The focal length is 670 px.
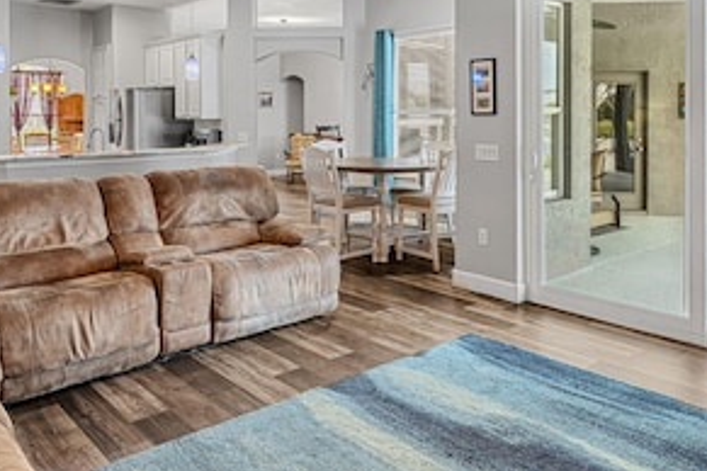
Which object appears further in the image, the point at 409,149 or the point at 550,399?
the point at 409,149

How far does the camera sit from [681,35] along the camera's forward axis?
3881 mm

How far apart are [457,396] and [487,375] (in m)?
0.31

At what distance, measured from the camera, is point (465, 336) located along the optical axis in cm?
421

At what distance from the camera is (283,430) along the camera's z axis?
9.94 feet

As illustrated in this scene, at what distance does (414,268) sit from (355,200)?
83cm

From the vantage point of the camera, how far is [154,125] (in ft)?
31.5

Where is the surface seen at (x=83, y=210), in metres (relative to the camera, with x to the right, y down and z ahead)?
(-1.61, -0.18, 4.00)

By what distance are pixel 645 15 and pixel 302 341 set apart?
9.69 feet

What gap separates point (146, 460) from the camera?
9.19 ft

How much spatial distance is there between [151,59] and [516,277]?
675 cm

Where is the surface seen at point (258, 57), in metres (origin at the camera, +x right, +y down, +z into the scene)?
(-1.26, -2.39, 8.54)

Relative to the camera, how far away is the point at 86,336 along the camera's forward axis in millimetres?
3436

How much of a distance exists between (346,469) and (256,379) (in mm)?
1006

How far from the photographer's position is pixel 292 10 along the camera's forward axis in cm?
985

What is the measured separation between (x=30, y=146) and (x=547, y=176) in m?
8.07

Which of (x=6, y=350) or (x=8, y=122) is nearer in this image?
(x=6, y=350)

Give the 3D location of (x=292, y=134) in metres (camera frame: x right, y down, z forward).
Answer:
(-1.23, -2.09, 13.25)

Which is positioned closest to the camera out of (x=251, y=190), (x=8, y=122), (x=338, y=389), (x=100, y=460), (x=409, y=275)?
(x=100, y=460)

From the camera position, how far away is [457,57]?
509 centimetres

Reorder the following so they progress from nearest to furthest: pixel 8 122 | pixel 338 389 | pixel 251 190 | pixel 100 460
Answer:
1. pixel 100 460
2. pixel 338 389
3. pixel 251 190
4. pixel 8 122

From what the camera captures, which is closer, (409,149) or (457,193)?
(457,193)

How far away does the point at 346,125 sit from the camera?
9.01 m
